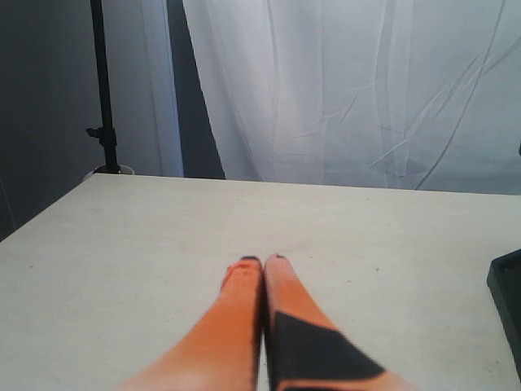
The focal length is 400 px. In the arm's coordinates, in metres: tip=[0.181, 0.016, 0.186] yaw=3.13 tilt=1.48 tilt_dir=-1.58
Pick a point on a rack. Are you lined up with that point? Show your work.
Rack: at (506, 302)
Where the gripper would land if lowered straight down: below the picture
Gap right in the picture ≈ 0.251 m
Gap up in the picture ≈ 0.220 m
Picture right, in the arm's axes = (cos(yaw), sin(yaw)) = (cos(3.13), sin(3.13)) = (-1.000, 0.012)
Picture up, in the arm's axes = (-sin(yaw), cos(yaw)) = (-0.012, -1.000)
Move = gap right * picture right + gap up * picture up = 0.251 * (-1.000, 0.012) + 0.220 * (-0.012, -1.000) = (-0.254, -0.217) m
Target = tip + move = (0.181, 0.016) + (-0.254, -0.217) = (-0.073, -0.201) m
Length of the move = sqrt((-0.254)^2 + (-0.217)^2) = 0.334 m
Lined up (within 0.02 m)? 0.334 >= 0.02, so no
